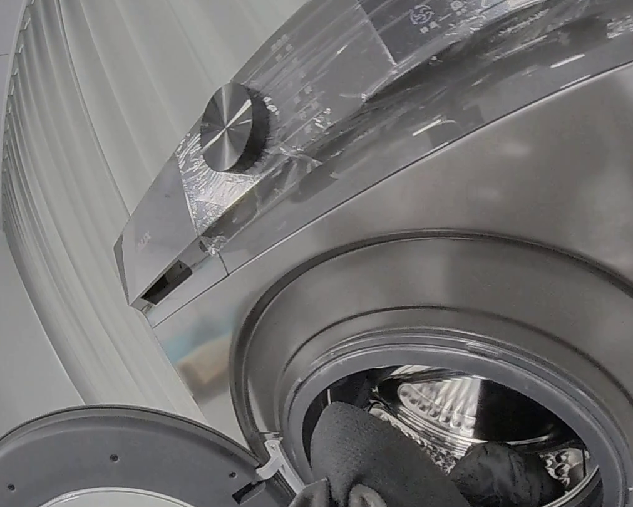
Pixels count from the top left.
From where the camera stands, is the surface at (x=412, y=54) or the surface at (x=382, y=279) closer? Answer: The surface at (x=412, y=54).
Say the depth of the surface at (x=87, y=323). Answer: 181.8 centimetres.
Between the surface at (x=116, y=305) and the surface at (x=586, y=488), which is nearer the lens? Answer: The surface at (x=586, y=488).
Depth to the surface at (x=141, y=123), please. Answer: 92.4 centimetres.
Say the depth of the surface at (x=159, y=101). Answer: 84.9 centimetres.
